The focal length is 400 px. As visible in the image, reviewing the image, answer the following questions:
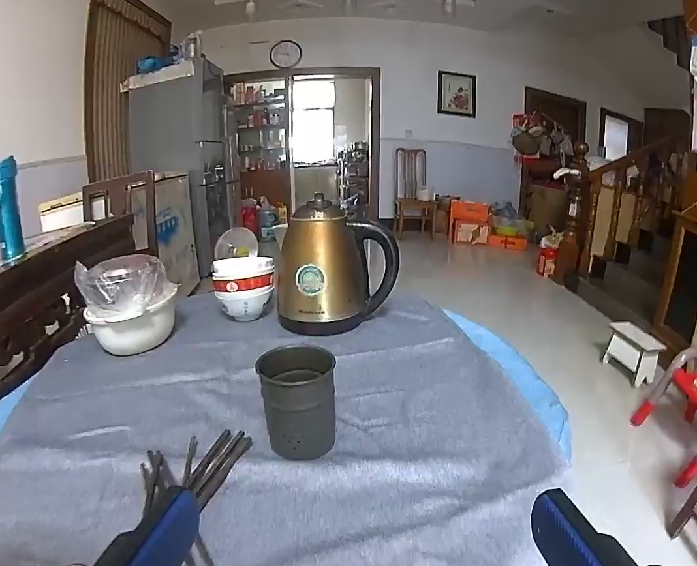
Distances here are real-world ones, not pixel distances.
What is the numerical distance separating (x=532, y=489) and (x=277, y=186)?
4.656 meters

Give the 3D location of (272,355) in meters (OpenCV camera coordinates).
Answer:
(-0.081, 0.075, 0.418)

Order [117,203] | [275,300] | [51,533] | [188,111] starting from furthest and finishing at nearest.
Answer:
[188,111] > [117,203] > [275,300] > [51,533]

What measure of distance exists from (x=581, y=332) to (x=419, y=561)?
2.346 m

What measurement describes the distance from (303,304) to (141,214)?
1.395 m

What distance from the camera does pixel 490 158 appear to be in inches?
184.52

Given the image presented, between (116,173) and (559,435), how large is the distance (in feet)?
10.355

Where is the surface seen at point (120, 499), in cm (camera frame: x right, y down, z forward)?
(-24.3, 20.9, 32.2)

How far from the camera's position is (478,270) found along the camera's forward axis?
10.910 ft

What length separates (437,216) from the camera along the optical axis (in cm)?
461.1

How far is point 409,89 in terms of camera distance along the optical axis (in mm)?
4413

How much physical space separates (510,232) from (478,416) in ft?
13.835

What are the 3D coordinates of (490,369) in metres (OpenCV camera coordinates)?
(0.202, 0.118, 0.536)

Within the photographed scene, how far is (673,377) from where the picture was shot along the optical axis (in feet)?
3.770

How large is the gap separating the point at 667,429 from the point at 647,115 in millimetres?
5313

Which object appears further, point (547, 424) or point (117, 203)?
point (117, 203)

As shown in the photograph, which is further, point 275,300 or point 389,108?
point 389,108

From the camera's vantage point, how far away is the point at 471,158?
4686 millimetres

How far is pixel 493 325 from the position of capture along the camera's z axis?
224.4 centimetres

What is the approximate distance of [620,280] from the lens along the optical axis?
2.513 metres

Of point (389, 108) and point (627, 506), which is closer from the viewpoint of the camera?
point (627, 506)

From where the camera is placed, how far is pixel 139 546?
0.213ft

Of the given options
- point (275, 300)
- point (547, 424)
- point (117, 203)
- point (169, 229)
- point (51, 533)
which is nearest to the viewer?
point (51, 533)
